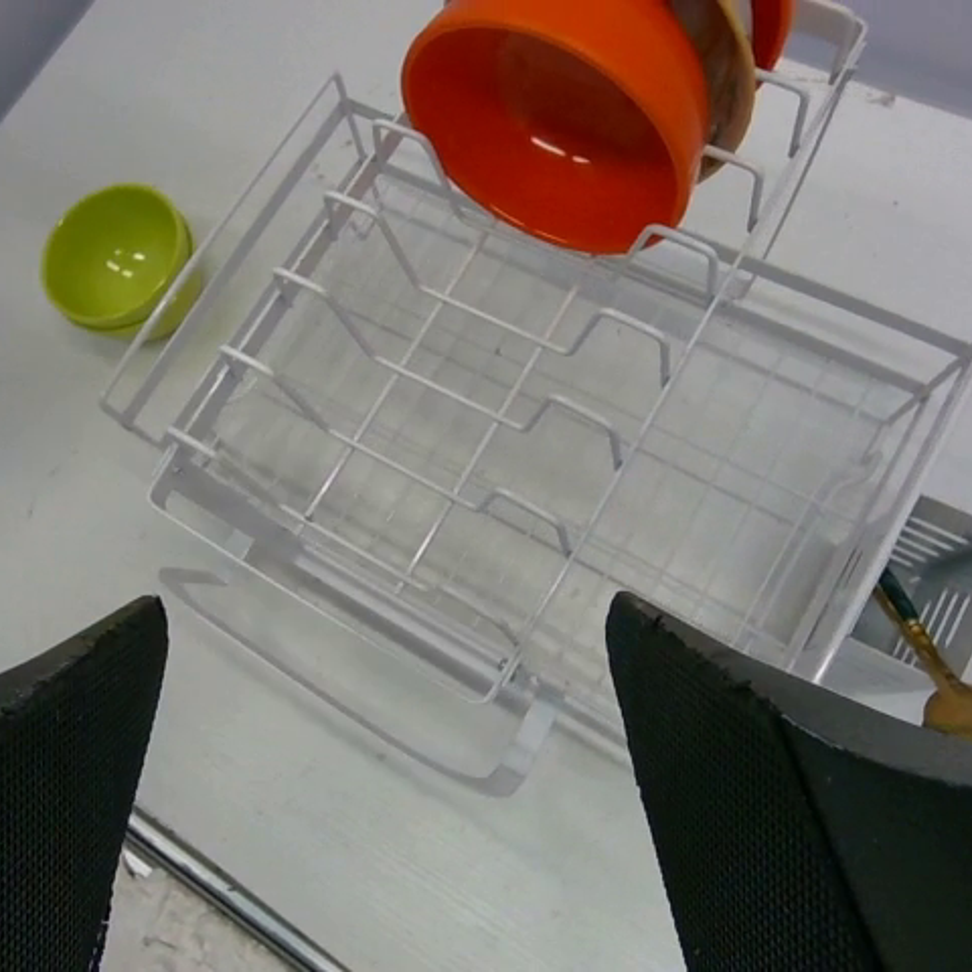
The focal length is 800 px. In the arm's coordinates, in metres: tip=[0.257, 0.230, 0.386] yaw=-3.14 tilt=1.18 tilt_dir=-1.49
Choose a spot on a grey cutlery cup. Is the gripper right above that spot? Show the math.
Grey cutlery cup: at (944, 549)
Going straight down, the gripper lands at: (505, 697)
Offset right in the image ≈ 0.231 m
Offset up in the image ≈ 0.067 m
Image right, in the arm's axes = (cos(yaw), sin(yaw)) = (cos(-3.14), sin(-3.14)) = (-1.000, -0.002)
Image up, in the arm's axes = (-sin(yaw), cos(yaw)) = (0.002, -1.000)
Move = offset right × image right + offset up × image up = 0.231 × (-1.000, -0.002) + 0.067 × (0.002, -1.000) = (-0.231, -0.067) m
Goal = tip + move = (0.257, 0.230) + (-0.231, -0.067) = (0.026, 0.163) m
Length of the move = √((-0.231)² + (-0.067)²) = 0.241 m
Lined up (within 0.02 m)? 0.241 ≥ 0.02, so no
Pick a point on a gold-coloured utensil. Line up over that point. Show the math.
Gold-coloured utensil: at (956, 709)
Going straight down, the gripper lands at: (505, 697)
Offset right in the image ≈ 0.190 m
Offset up in the image ≈ -0.015 m
Image right, in the arm's axes = (cos(yaw), sin(yaw)) = (cos(-3.14), sin(-3.14)) = (-1.000, -0.002)
Image up, in the arm's axes = (-sin(yaw), cos(yaw)) = (0.002, -1.000)
Move = offset right × image right + offset up × image up = 0.190 × (-1.000, -0.002) + (-0.015) × (0.002, -1.000) = (-0.190, 0.015) m
Goal = tip + move = (0.257, 0.230) + (-0.190, 0.015) = (0.067, 0.245) m
Length of the move = √((-0.190)² + 0.015²) = 0.191 m
Already lined up (within 0.02 m)? 0.191 ≥ 0.02, so no
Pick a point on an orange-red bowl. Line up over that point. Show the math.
Orange-red bowl: at (561, 114)
Going straight down, the gripper lands at: (505, 697)
Offset right in the image ≈ 0.044 m
Offset up in the image ≈ 0.193 m
Image right, in the arm's axes = (cos(yaw), sin(yaw)) = (cos(-3.14), sin(-3.14)) = (-1.000, -0.002)
Image up, in the arm's axes = (-sin(yaw), cos(yaw)) = (0.002, -1.000)
Move = offset right × image right + offset up × image up = 0.044 × (-1.000, -0.002) + 0.193 × (0.002, -1.000) = (-0.044, -0.193) m
Goal = tip + move = (0.257, 0.230) + (-0.044, -0.193) = (0.213, 0.037) m
Length of the move = √((-0.044)² + (-0.193)²) = 0.198 m
Already lined up (within 0.02 m)? 0.198 ≥ 0.02, so no
